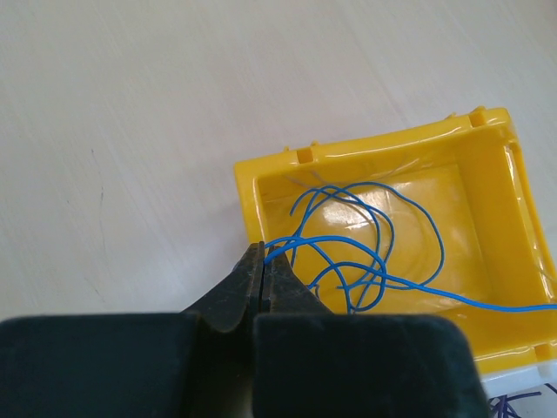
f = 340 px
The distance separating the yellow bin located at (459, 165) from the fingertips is 16.7 cm.
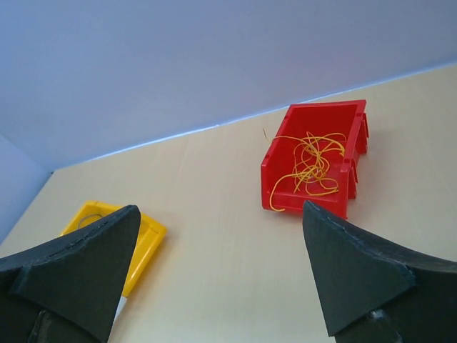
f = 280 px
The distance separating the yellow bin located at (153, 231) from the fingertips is 34.3 cm.
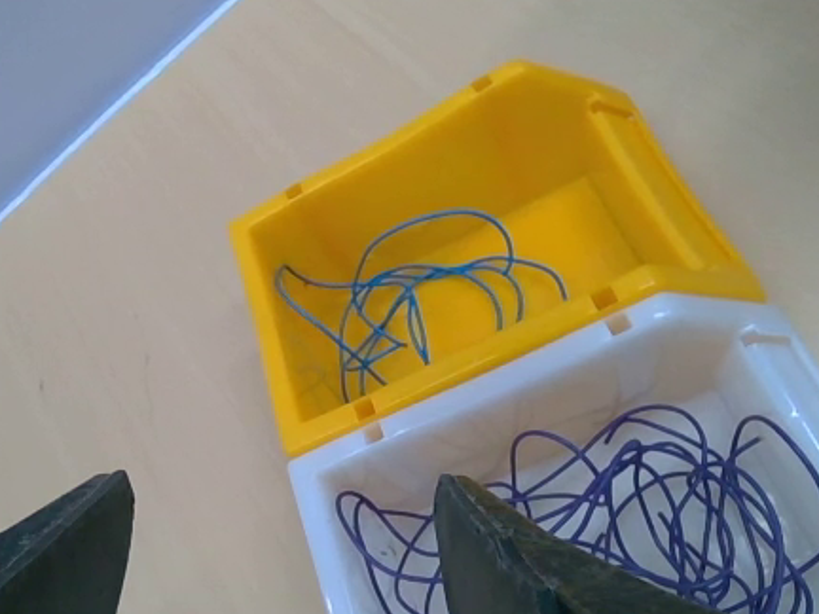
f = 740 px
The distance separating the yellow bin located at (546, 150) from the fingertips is 24.7 cm.
